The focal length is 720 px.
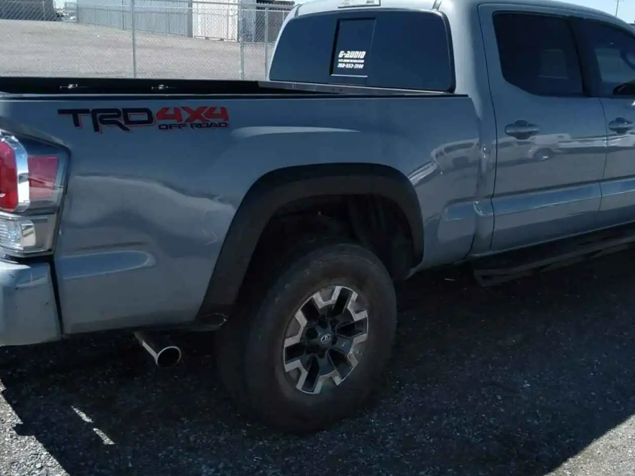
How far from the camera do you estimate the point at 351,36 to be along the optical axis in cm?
462

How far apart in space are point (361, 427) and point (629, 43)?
3364 mm

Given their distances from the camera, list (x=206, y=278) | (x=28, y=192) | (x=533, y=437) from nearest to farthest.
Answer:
(x=28, y=192), (x=206, y=278), (x=533, y=437)

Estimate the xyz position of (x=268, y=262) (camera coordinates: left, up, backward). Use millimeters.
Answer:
(213, -107, -3155)

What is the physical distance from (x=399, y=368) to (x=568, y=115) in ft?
5.94

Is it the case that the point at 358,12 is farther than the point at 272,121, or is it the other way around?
the point at 358,12

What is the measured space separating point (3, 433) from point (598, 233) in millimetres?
3773

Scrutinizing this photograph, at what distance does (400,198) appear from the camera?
3414 millimetres

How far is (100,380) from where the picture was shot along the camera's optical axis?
3.75m

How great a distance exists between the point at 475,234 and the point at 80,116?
2.23 metres

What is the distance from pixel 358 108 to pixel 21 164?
148 centimetres

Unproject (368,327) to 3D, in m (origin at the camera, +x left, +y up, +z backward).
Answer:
(-0.24, -0.42, -3.45)

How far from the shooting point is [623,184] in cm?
483

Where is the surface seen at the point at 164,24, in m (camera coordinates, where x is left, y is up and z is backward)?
(7.09, 9.93, -33.00)

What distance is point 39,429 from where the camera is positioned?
10.8 ft

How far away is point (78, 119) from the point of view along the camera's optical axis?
250cm

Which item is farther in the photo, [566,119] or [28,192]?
[566,119]

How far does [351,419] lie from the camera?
350cm

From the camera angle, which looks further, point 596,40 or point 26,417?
point 596,40

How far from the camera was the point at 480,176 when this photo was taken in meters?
3.80

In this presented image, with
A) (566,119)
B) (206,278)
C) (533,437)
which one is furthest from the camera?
(566,119)

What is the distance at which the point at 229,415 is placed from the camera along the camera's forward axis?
3.49m

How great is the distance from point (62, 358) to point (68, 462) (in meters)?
0.96
